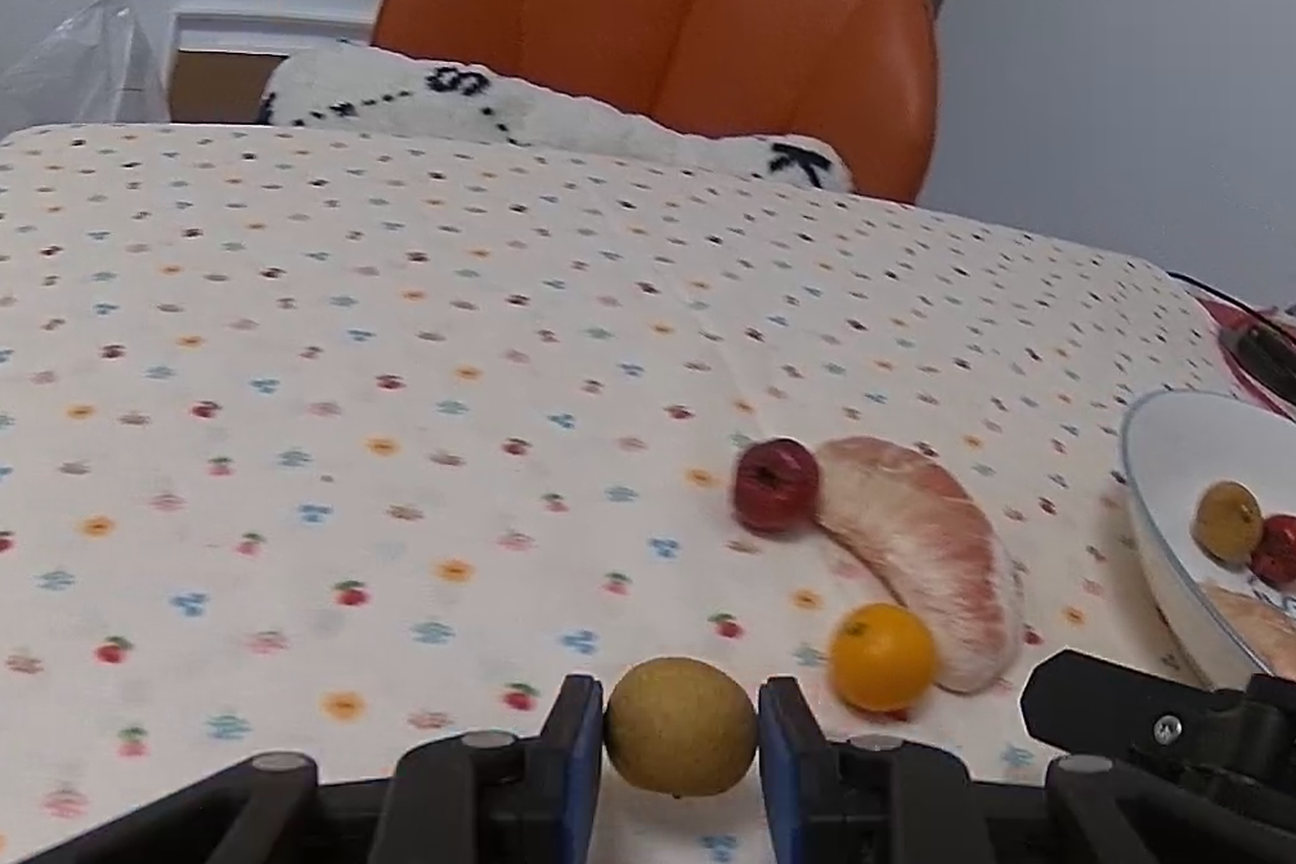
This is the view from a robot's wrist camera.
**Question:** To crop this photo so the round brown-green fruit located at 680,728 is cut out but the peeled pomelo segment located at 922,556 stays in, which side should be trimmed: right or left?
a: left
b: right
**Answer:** a

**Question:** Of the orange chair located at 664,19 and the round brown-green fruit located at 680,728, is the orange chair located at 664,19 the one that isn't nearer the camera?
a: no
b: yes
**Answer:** b

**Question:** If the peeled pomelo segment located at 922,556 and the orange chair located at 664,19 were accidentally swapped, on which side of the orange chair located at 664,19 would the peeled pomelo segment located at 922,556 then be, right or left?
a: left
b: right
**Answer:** a

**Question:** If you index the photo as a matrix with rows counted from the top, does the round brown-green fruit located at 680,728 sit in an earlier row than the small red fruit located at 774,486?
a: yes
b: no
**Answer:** b

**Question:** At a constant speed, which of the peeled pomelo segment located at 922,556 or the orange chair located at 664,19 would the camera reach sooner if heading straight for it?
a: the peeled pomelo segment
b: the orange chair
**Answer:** a

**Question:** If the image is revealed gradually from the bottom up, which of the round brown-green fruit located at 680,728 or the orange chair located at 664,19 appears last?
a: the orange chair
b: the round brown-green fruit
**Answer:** a

